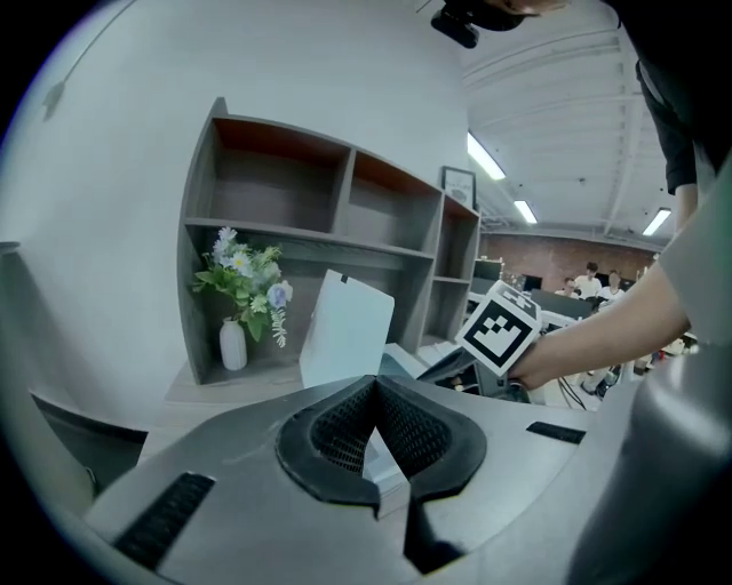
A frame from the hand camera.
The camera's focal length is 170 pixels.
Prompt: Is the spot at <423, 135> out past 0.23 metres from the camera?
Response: yes

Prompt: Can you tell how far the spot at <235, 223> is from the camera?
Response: about 0.250 metres

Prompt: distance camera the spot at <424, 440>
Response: about 0.062 metres

